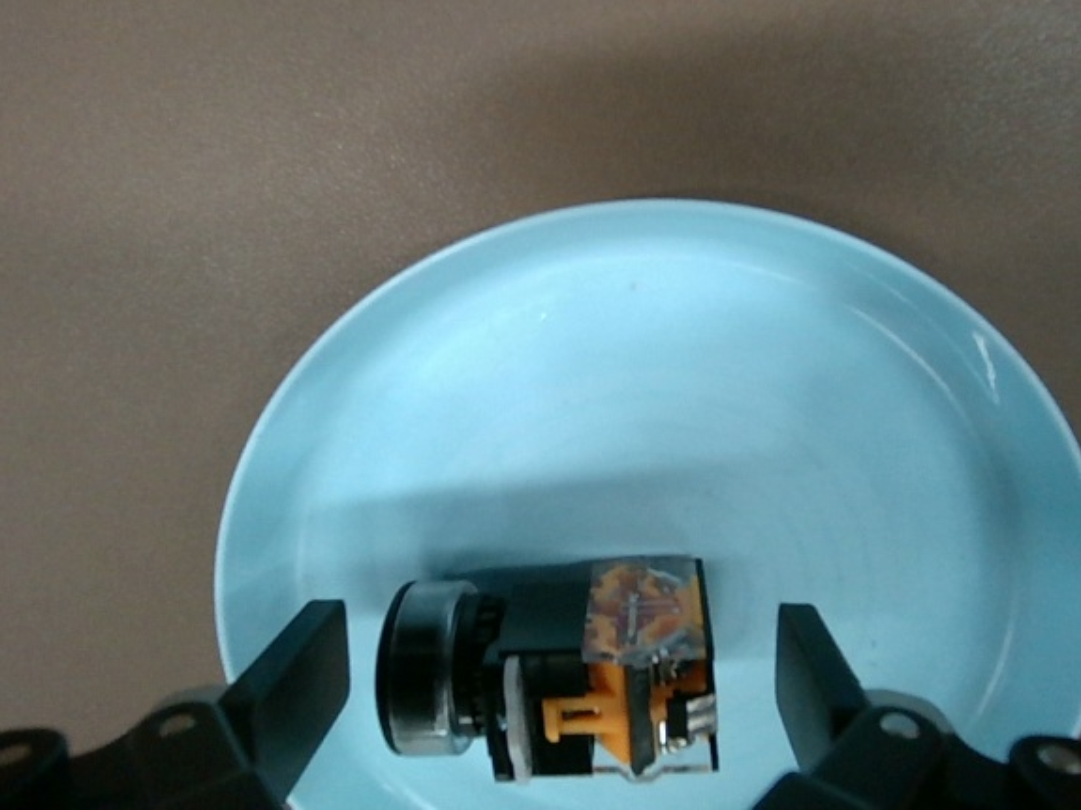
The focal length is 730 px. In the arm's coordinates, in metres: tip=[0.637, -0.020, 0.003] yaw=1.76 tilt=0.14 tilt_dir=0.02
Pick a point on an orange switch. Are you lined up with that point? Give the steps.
Orange switch: at (602, 671)
Where the gripper would land: (561, 642)
Error right in the picture ≈ 0.010 m
Error up in the picture ≈ 0.010 m (measured in the arm's xy plane; from this camera angle, the point appears below the landing spot)
Picture right, in the arm's axes = (cos(yaw), sin(yaw)) = (cos(1.76), sin(1.76)) = (-0.188, 0.982)
Picture up, in the arm's axes = (-sin(yaw), cos(yaw)) = (-0.982, -0.188)
Move = error right × picture right + error up × picture up = 0.010 × (-0.188, 0.982) + 0.010 × (-0.982, -0.188) = (-0.012, 0.008) m
New position = tip + move = (0.637, -0.020) + (-0.012, 0.008) = (0.625, -0.012) m
Distance to move = √((-0.012)² + 0.008²) = 0.014 m
Lined up (within 0.02 m)? 0.014 < 0.02, so yes
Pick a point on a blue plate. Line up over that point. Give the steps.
Blue plate: at (939, 474)
Where the gripper would land: (561, 642)
Error right in the picture ≈ 0.080 m
Error up in the picture ≈ 0.041 m
Picture right, in the arm's axes = (cos(yaw), sin(yaw)) = (cos(1.76), sin(1.76)) = (-0.188, 0.982)
Picture up, in the arm's axes = (-sin(yaw), cos(yaw)) = (-0.982, -0.188)
Move = error right × picture right + error up × picture up = 0.080 × (-0.188, 0.982) + 0.041 × (-0.982, -0.188) = (-0.055, 0.071) m
New position = tip + move = (0.637, -0.020) + (-0.055, 0.071) = (0.582, 0.051) m
Distance to move = √((-0.055)² + 0.071²) = 0.090 m
Already lined up (within 0.02 m)? 0.090 ≥ 0.02, so no
